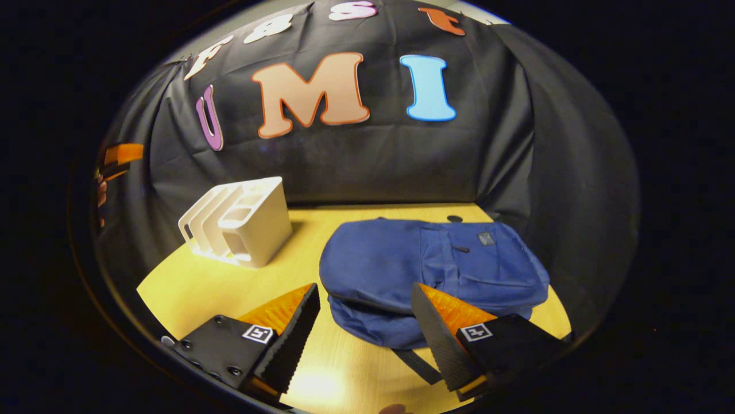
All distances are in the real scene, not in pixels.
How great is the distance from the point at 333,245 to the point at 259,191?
0.313 metres

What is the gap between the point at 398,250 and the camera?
0.313 metres

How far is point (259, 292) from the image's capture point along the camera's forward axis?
320 mm

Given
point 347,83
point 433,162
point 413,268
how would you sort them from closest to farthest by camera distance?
point 413,268, point 347,83, point 433,162

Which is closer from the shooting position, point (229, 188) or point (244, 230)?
point (244, 230)

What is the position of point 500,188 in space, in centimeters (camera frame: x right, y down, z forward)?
(53.5, -10.7, 59.5)

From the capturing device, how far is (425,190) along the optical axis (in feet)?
1.990

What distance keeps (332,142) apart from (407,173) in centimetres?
25.8

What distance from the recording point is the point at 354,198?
0.636 m

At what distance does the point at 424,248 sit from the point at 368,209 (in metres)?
0.366

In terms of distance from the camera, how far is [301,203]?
684mm

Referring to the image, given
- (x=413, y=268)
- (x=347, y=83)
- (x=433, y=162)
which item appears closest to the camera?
(x=413, y=268)

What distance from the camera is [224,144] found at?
1.515 feet

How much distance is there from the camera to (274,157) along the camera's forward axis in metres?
0.521

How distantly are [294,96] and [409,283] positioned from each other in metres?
0.585

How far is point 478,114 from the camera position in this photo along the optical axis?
1.375ft

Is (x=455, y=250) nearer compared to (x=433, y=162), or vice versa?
(x=455, y=250)

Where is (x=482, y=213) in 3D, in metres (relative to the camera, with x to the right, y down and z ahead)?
(0.425, 0.004, 0.585)

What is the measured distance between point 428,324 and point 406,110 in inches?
21.27

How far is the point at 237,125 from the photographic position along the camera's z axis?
42.7cm

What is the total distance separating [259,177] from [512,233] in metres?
0.763

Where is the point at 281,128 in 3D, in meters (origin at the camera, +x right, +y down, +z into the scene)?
(-0.265, -0.288, 0.456)

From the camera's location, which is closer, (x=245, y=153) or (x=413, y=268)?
(x=413, y=268)
